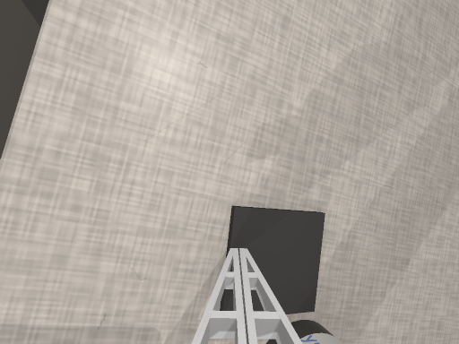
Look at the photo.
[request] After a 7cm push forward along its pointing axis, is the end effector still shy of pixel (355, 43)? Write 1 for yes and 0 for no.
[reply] 1
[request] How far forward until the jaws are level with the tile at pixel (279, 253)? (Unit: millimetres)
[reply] about 9mm
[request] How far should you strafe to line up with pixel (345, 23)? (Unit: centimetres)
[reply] 8.2cm to the right
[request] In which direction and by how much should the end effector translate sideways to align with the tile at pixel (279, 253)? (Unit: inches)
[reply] 1.1in to the right
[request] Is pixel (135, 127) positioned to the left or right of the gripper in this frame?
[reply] left
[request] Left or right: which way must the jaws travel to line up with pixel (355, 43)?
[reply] right
